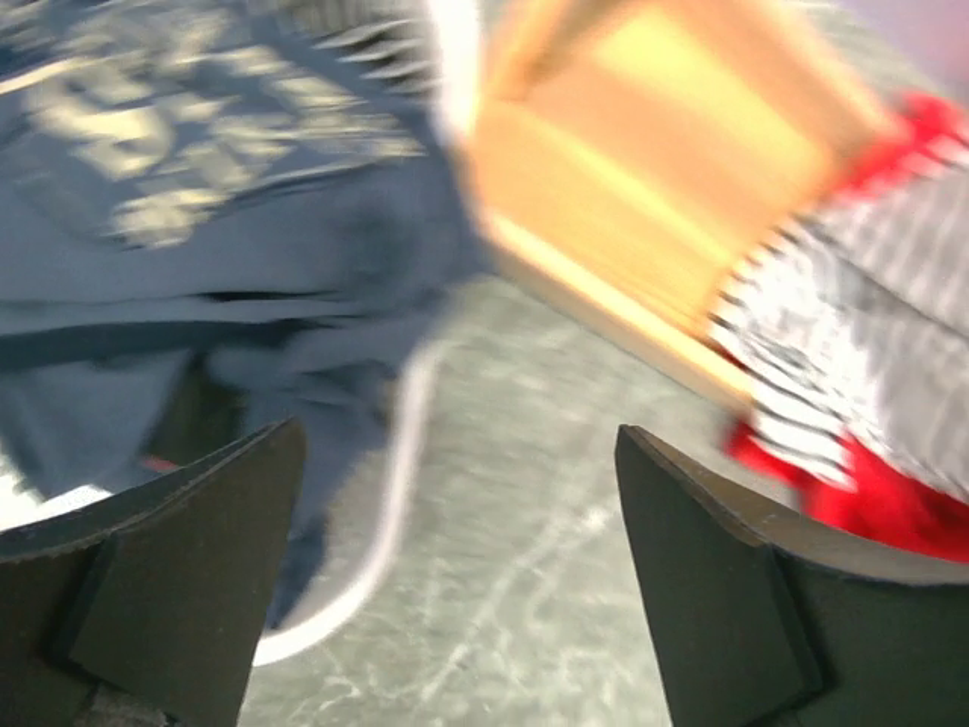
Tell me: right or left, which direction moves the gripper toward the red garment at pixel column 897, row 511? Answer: right
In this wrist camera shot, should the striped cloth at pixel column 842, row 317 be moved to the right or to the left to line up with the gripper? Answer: left
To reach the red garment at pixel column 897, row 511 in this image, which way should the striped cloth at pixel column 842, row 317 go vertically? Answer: down
